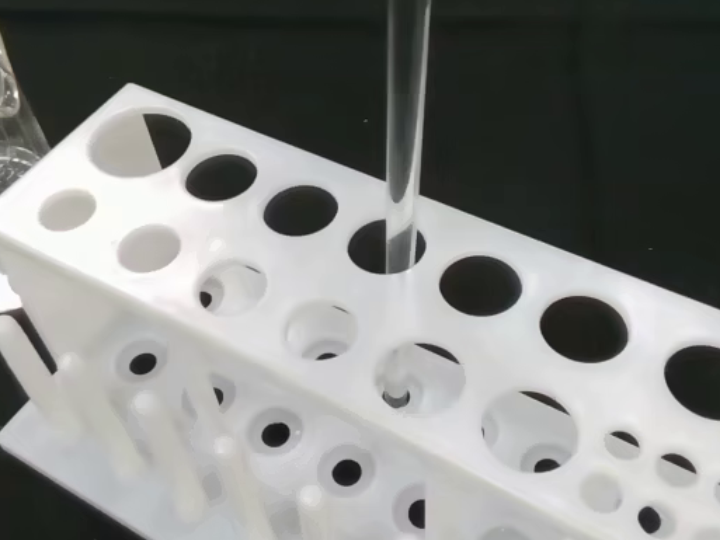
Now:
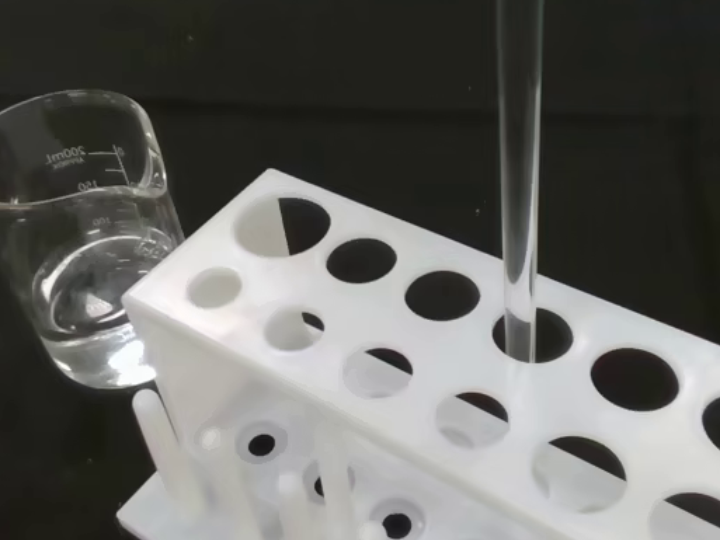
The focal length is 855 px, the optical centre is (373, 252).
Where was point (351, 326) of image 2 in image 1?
[207, 244]
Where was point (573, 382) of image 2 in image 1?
[420, 290]
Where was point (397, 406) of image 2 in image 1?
[249, 321]
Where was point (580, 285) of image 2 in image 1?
[463, 194]
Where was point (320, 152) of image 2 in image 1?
[207, 64]
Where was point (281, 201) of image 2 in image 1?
[146, 117]
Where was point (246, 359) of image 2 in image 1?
[98, 282]
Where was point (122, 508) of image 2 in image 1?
[1, 431]
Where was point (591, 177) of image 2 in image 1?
[479, 84]
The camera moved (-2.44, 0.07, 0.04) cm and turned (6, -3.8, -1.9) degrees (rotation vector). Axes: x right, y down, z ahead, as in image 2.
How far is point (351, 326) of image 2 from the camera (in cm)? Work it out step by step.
In image 1: (207, 244)
Lens distortion: small
With the camera's turn undone = (207, 244) rotated by (-6, 3.8, 1.9) degrees = (264, 329)
Shift in x = 264 − 351 = -87 px
Pixels from centre = 264 − 373 = -109 px
Depth = (focal length × move right − pixels from centre × move ahead) ÷ shift = (855 × (-2.44) − (-109) × 0.04) ÷ (-87) = (-2086.2 − (-4.36)) ÷ (-87) = -2081.84 ÷ (-87) = 23.9 cm
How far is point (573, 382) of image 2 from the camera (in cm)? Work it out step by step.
In image 1: (420, 290)
Lens distortion: small
With the camera's turn undone = (420, 290) rotated by (-6, 3.8, 1.9) degrees = (475, 383)
Shift in x = 475 − 573 = -98 px
Pixels from centre = 475 − 373 = 102 px
Depth = (focal length × move right − pixels from centre × move ahead) ÷ shift = (855 × (-2.44) − 102 × 0.04) ÷ (-98) = (-2086.2 − 4.08) ÷ (-98) = -2090.28 ÷ (-98) = 21.3 cm
